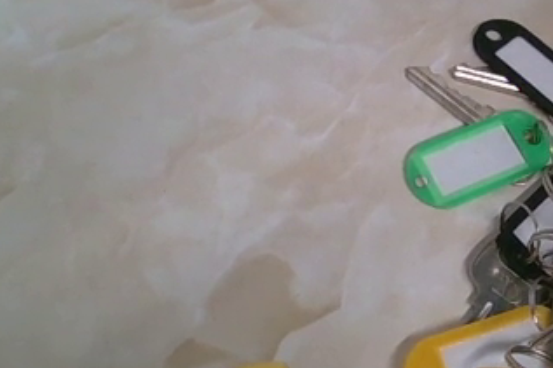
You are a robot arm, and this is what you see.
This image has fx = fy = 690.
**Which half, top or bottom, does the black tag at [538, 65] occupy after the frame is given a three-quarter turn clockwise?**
top

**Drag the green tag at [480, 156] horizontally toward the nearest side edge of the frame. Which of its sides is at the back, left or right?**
left

